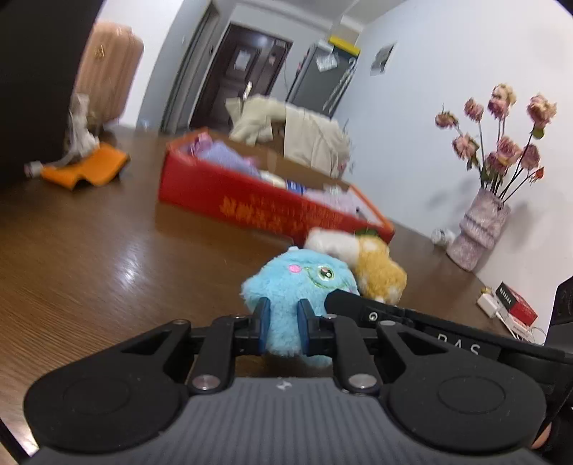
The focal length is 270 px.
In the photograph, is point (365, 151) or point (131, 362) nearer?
point (131, 362)

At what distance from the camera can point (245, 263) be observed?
28.6cm

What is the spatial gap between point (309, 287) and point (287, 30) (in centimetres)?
491.4

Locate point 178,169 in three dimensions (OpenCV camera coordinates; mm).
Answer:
(-130, -84, 302)

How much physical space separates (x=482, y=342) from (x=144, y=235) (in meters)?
0.289

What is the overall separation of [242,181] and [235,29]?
15.747 feet

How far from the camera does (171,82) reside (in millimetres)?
2713

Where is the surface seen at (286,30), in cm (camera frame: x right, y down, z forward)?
(2.4, -353.7, 354.1)

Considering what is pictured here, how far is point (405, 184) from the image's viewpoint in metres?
1.246

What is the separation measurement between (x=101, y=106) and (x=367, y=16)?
3.521m

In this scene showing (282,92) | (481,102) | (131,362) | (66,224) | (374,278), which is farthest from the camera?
(282,92)

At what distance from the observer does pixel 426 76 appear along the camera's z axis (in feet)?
3.986

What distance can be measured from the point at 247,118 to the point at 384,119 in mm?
1072

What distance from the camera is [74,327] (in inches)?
5.24

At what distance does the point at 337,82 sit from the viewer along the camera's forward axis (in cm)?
265.3

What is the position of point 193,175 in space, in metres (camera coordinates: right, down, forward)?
(-0.111, -0.077, 0.308)

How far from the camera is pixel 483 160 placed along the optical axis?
0.634m

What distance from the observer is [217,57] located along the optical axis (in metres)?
3.732

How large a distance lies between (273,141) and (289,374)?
3.620ft

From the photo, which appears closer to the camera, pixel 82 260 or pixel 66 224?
pixel 82 260

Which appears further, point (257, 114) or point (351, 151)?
point (351, 151)

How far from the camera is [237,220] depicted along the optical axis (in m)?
0.343

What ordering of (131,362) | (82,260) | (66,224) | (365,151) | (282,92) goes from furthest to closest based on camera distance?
(282,92), (365,151), (66,224), (82,260), (131,362)
